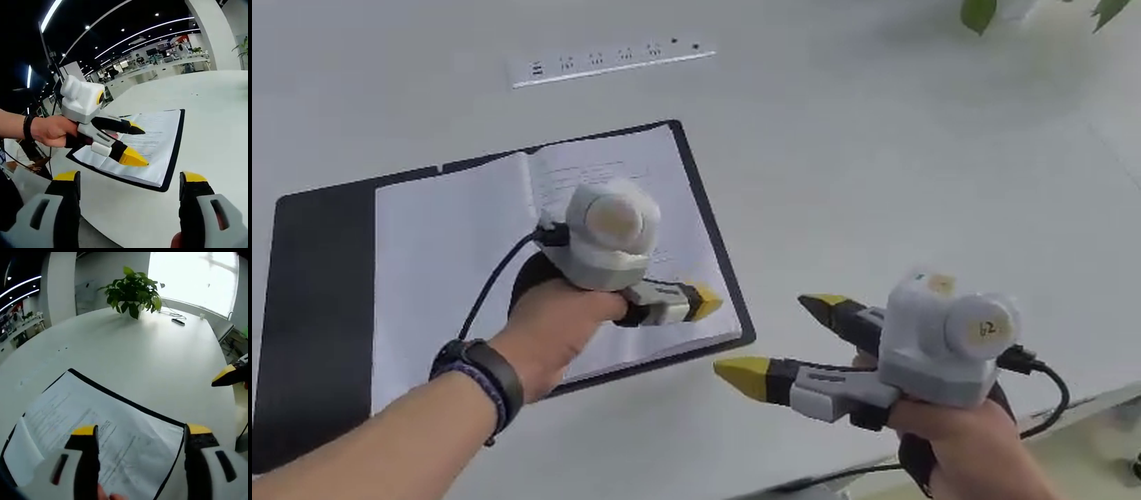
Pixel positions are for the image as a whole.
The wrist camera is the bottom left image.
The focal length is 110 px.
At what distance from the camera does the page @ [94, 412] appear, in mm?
Around 183 mm

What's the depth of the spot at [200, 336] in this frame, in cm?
Around 48.7 cm

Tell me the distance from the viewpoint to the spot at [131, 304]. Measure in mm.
Around 510 mm

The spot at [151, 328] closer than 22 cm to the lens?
No

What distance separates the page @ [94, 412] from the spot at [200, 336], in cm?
Around 65.1 cm

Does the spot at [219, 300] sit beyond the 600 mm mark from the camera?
Yes

